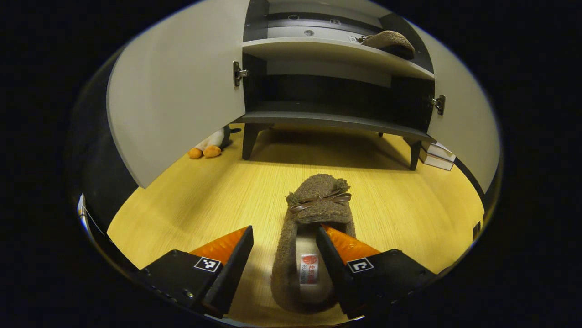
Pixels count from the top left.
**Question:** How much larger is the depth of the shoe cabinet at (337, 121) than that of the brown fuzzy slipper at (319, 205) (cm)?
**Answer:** 12.7 cm

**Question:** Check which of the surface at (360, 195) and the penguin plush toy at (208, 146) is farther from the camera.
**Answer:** the penguin plush toy at (208, 146)

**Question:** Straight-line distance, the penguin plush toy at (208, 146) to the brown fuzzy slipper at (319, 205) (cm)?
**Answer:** 38.3 cm

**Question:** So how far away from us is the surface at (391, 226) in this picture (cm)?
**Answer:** 19.9 cm

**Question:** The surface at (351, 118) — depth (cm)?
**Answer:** 29.8 cm

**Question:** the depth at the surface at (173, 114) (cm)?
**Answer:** 11.1 cm

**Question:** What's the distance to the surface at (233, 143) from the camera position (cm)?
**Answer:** 47.2 cm

